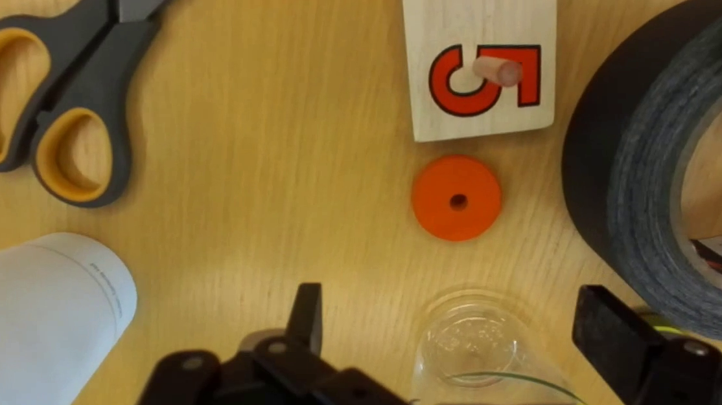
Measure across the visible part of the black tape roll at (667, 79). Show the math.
True size ≈ 10.6 cm
Edge pixels: (644, 26), (677, 324)
Size in pixels = √((677 - 644)² + (324 - 26)²) = 300 px
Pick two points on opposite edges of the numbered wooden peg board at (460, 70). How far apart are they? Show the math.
True size ≈ 5.3 cm
Edge pixels: (408, 70), (555, 70)
Size in pixels = 555 - 408 = 147 px
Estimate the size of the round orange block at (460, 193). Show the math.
True size ≈ 3.5 cm
Edge pixels: (425, 229), (487, 167)
Size in pixels = √((487 - 425)² + (229 - 167)²) = 88 px
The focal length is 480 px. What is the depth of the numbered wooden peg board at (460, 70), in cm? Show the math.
Distance from the camera = focal length × true size / size in pixels = 480 × 5.3 / 147 = 17.3 cm
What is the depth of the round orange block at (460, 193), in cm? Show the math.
Distance from the camera = focal length × true size / size in pixels = 480 × 3.5 / 88 = 19.1 cm
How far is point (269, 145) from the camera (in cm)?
20.1
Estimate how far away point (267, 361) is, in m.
0.11
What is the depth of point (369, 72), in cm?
18.8
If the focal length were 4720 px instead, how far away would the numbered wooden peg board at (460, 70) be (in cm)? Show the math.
Distance from the camera = focal length × true size / size in pixels = 4720 × 5.3 / 147 = 170.2 cm
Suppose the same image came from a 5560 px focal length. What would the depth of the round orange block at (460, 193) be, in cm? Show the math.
Distance from the camera = focal length × true size / size in pixels = 5560 × 3.5 / 88 = 221.1 cm
